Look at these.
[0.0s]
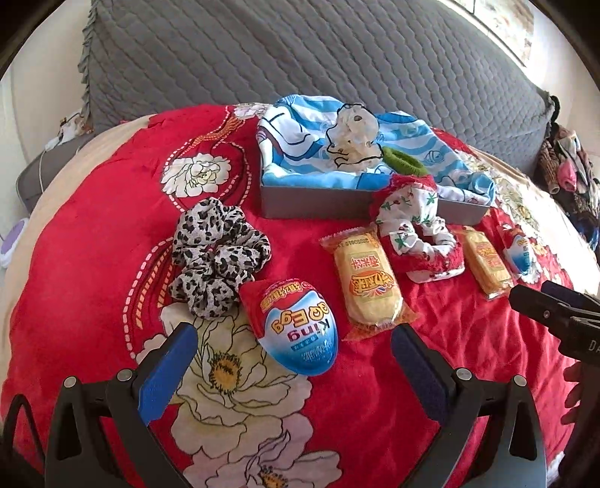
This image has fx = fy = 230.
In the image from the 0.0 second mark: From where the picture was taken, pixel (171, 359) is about 0.08 metres away.
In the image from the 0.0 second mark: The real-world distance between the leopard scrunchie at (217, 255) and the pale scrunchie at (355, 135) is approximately 0.19 metres.
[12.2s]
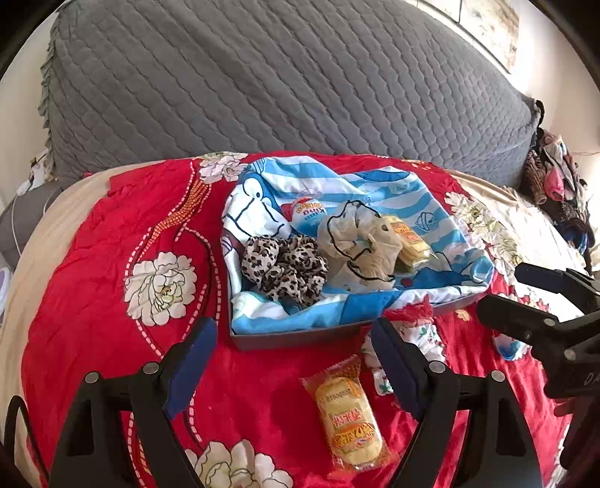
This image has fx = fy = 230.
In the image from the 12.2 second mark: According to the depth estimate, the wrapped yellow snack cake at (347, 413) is 0.15 metres from the camera.
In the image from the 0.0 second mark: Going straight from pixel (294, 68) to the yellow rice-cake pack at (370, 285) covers 0.59 metres.
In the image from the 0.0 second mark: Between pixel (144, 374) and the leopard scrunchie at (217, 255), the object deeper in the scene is the leopard scrunchie at (217, 255).
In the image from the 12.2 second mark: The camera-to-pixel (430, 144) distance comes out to 0.60 metres.
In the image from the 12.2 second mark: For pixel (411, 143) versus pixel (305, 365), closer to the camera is pixel (305, 365).
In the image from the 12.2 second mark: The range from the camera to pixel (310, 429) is 0.15 metres.
